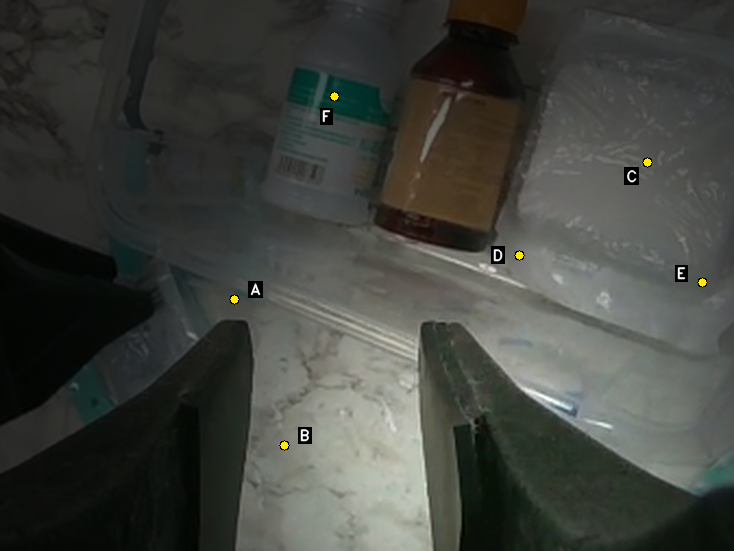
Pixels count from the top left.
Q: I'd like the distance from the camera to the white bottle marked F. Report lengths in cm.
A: about 32.6 cm
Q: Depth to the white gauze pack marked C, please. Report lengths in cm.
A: about 30.5 cm
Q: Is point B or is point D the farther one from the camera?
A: point B
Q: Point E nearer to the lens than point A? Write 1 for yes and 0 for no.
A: 1
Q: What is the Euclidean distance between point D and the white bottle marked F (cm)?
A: about 9.7 cm
